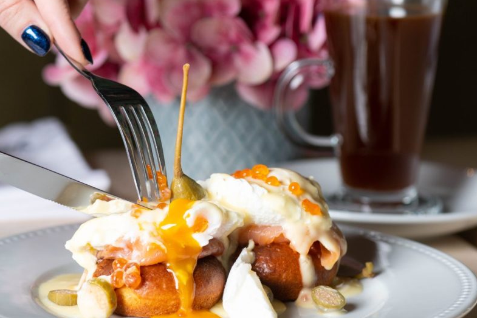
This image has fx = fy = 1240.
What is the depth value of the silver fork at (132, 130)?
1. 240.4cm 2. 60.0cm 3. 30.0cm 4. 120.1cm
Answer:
2
